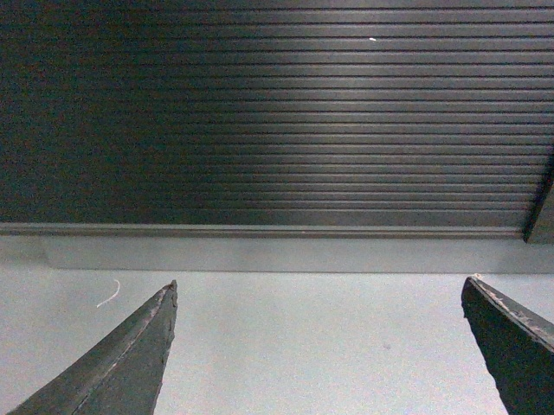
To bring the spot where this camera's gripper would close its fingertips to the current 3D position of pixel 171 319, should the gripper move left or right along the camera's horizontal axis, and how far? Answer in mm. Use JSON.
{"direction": "left", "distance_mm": 40}

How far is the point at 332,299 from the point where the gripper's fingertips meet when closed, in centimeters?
77.3

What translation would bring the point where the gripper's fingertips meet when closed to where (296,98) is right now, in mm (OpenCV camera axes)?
(14, -253, 591)

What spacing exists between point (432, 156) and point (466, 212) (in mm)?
169

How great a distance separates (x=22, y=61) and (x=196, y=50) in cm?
32.9

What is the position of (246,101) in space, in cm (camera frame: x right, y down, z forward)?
(-7.6, -22.5, 69.4)

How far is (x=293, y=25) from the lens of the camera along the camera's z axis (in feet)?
2.063

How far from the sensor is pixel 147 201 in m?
0.809

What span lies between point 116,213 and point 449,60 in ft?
2.563

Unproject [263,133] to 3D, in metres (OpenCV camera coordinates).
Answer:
(-0.043, -0.169, 0.727)

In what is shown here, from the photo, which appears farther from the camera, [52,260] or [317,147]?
[52,260]

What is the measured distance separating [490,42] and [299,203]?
0.479 meters

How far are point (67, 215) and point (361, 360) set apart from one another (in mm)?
744

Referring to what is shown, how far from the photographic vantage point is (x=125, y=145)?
74.3cm

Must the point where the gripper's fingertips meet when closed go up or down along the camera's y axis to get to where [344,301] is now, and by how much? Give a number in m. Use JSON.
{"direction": "down", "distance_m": 0.184}

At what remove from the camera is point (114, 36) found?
2.089 feet

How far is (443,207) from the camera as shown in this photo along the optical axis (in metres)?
0.805

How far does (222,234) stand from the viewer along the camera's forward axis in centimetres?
86.8

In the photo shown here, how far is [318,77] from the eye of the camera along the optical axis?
0.668 metres

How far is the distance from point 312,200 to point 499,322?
729 mm

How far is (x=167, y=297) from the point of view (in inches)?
3.64

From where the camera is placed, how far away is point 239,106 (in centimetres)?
69.9

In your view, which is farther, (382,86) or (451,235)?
(451,235)

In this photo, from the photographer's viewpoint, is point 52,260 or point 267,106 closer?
point 267,106

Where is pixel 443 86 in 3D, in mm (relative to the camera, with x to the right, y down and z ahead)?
(306, -248, 675)
